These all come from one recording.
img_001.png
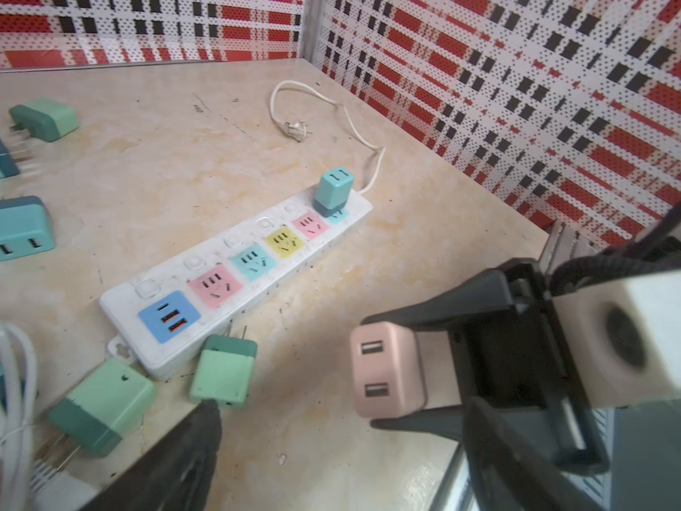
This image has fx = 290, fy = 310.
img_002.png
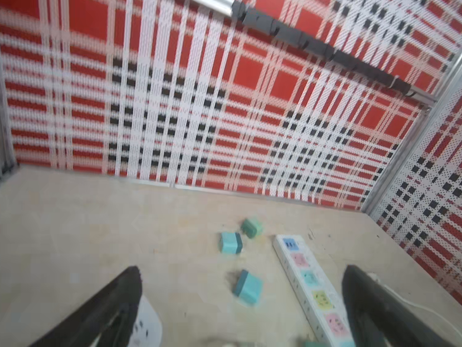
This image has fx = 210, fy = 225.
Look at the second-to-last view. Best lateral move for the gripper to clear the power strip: right.
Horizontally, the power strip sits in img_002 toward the right.
